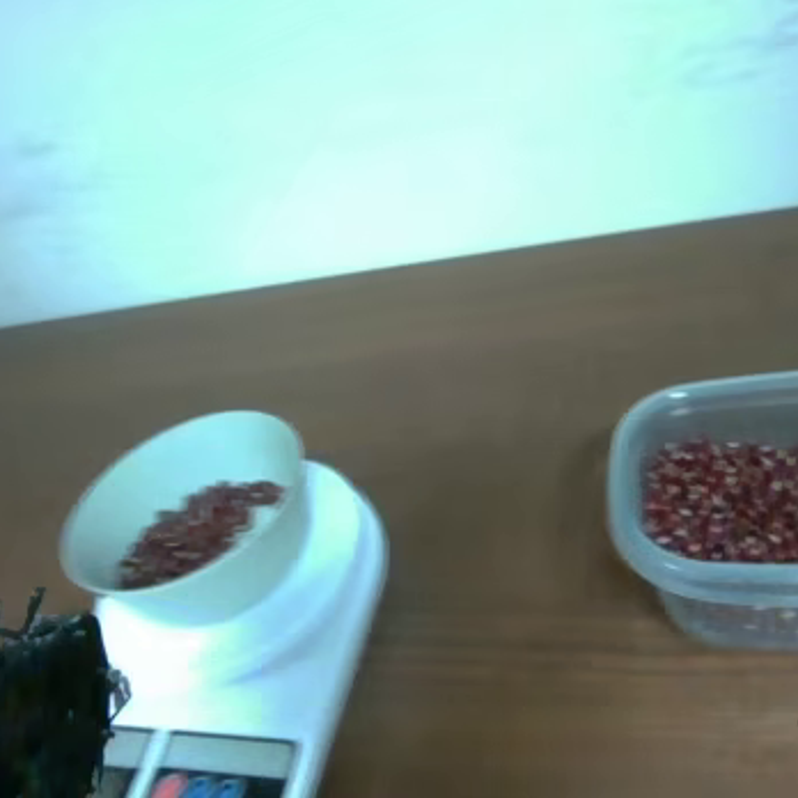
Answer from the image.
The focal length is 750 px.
Suppose the photo fades out column by column, beginning on the right. Is the scale @ x=239, y=682 gone before the middle of the picture?
Options: yes | no
Answer: no
If one sentence says the scale @ x=239, y=682 is not left of centre and another says the scale @ x=239, y=682 is not right of centre, which sentence is correct, the second or the first?
Options: the first | the second
Answer: the second
